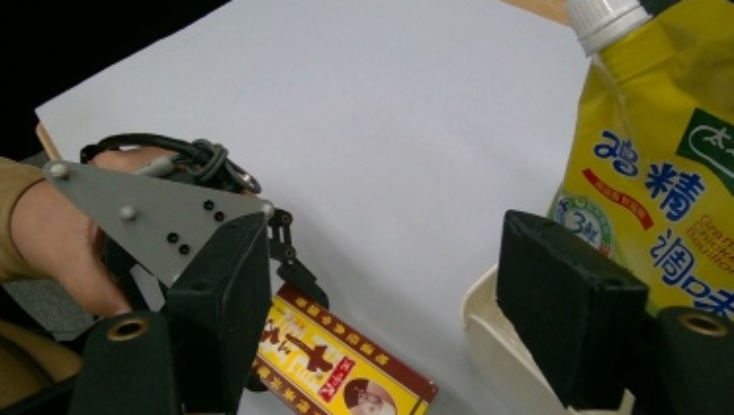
Q1. What is the depth separation between pixel (216, 365) and pixel (410, 177), the farther of the two? A rough figure will do. Tell me briefly.
A1. Approximately 0.31 meters.

Q2. What is the depth separation between pixel (470, 200) and pixel (547, 30), the farther of the two? A rough figure will do. Tell me briefly.
A2. Approximately 0.12 meters.

Q3. What is the depth separation between pixel (396, 335) and pixel (427, 8), the farther of the two? A rough figure will do. Tell me briefly.
A3. Approximately 0.23 meters.

Q4. distance from camera to pixel (320, 394)? A rough figure will do. Tell me briefly.
A4. Its depth is about 0.26 meters.

